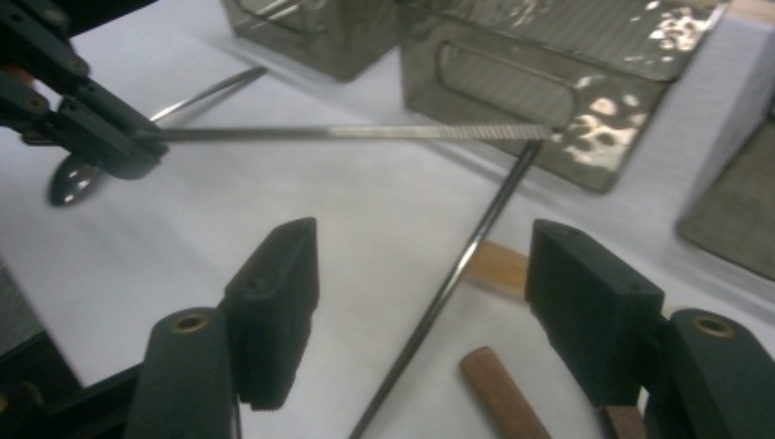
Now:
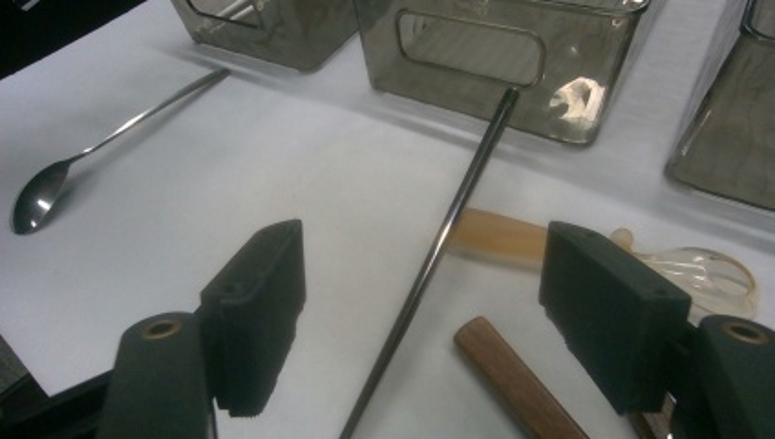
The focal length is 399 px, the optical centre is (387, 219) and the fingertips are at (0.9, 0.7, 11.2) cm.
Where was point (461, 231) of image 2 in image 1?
[478, 261]
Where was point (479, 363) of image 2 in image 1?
[481, 391]
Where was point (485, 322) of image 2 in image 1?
[490, 352]
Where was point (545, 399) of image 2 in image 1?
[539, 433]
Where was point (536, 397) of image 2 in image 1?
[530, 430]
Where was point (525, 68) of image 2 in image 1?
[555, 113]
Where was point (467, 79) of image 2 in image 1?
[498, 114]
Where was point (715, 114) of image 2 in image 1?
[732, 181]
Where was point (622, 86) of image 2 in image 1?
[644, 139]
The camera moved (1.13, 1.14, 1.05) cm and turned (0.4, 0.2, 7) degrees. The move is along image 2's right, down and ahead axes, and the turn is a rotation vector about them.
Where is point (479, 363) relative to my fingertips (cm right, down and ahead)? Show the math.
Match in image 1: (481, 391)
Lens distortion: small
Corrected for the turn = (481, 391) rotated by (-0.4, -0.2, -7) degrees = (500, 381)
Parallax in x = 500 - 479 = 21 px
Pixels from centre = 500 - 387 = 113 px
Depth = (focal length · move right - pixels from centre · move ahead) / parallax = (399 · 1.13 - 113 · 1.05) / 21 = (450.87 - 118.65) / 21 = 332.22 / 21 = 15.8 cm
Right of the camera = (x - centre x) · depth / focal length = (479 - 387) · 15.8 / 399 = 3.6 cm
Down from the camera = (y - centre y) · depth / focal length = (363 - 219) · 15.8 / 399 = 5.7 cm
Offset = (right, down, depth) - fingertips = (3.6, 5.7, 15.8) - (0.9, 0.7, 11.2) = (2.7, 5.0, 4.6) cm
Between the fingers? no
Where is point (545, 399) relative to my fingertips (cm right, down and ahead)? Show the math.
Match in image 1: (539, 433)
Lens distortion: small
Corrected for the turn = (539, 433) rotated by (-0.4, -0.2, -7) degrees = (563, 416)
Parallax in x = 563 - 545 = 18 px
Pixels from centre = 563 - 387 = 176 px
Depth = (focal length · move right - pixels from centre · move ahead) / parallax = (399 · 1.13 - 176 · 1.05) / 18 = (450.87 - 184.8) / 18 = 266.07 / 18 = 14.8 cm
Right of the camera = (x - centre x) · depth / focal length = (545 - 387) · 14.8 / 399 = 5.9 cm
Down from the camera = (y - centre y) · depth / focal length = (399 - 219) · 14.8 / 399 = 6.7 cm
Offset = (right, down, depth) - fingertips = (5.9, 6.7, 14.8) - (0.9, 0.7, 11.2) = (5.0, 6.0, 3.6) cm
Between the fingers? no
